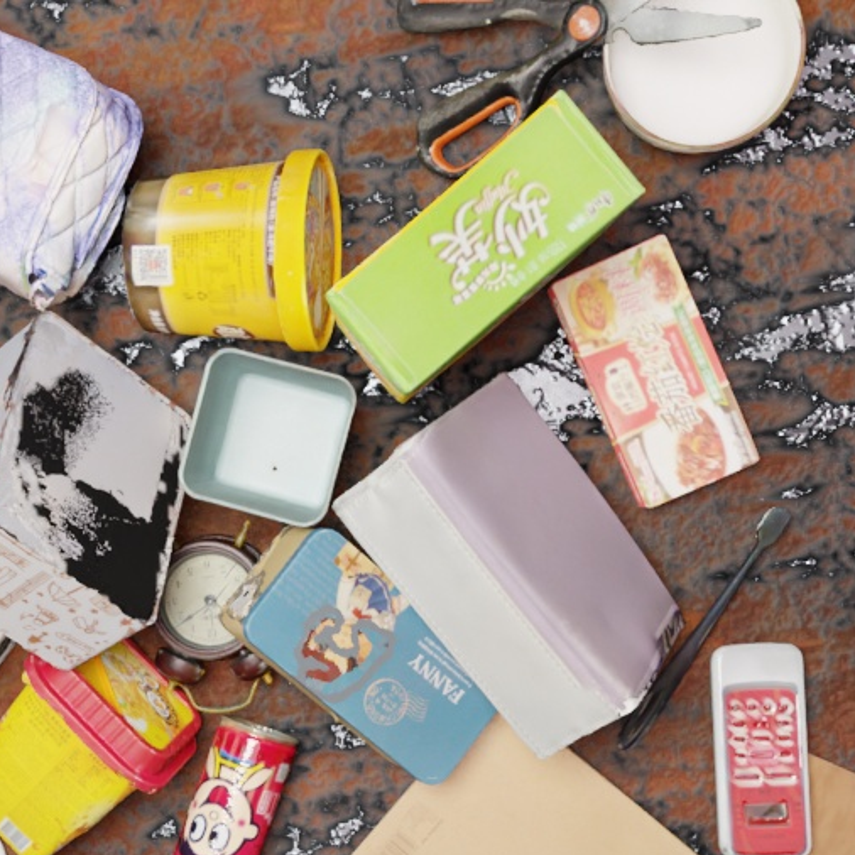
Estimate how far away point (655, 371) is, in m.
0.948
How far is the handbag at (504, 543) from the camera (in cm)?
92.8
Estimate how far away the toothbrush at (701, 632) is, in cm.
97.7
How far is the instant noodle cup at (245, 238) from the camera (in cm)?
94.4
